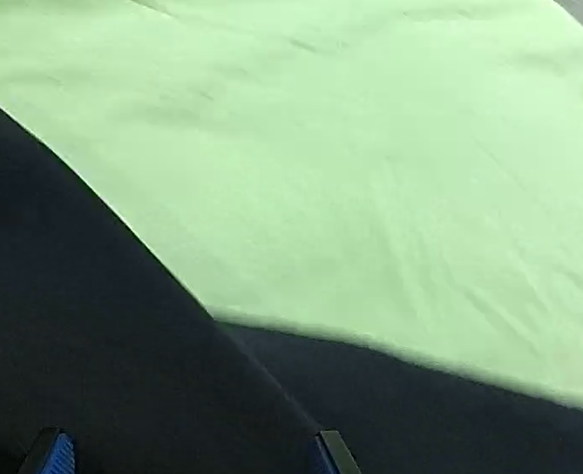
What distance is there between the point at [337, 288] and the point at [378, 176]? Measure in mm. approximately 95 millimetres
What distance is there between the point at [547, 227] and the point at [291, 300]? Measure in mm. approximately 306 millimetres
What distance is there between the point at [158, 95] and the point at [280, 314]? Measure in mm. approximately 139 millimetres
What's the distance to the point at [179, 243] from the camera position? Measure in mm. approximately 253 millimetres
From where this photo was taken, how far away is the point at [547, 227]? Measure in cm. approximately 45.6 centimetres
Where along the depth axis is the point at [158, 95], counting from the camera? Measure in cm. approximately 28.1 centimetres
